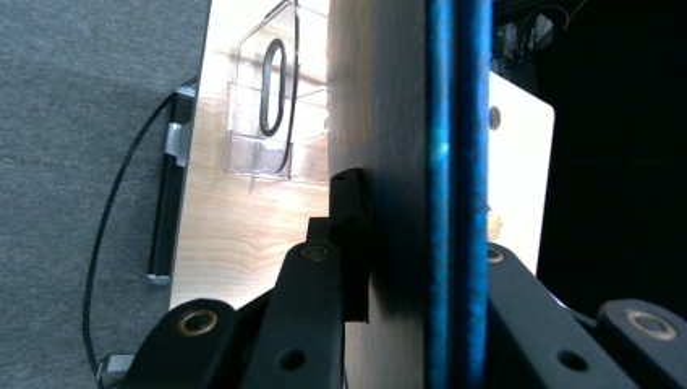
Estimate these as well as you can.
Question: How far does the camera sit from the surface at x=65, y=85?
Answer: 0.794 m

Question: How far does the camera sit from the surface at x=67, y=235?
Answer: 0.812 m

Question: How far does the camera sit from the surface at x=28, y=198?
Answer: 0.768 m

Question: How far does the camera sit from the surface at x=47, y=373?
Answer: 0.803 m

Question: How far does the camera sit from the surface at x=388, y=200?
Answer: 0.076 m

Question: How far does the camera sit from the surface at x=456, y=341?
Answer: 0.056 m

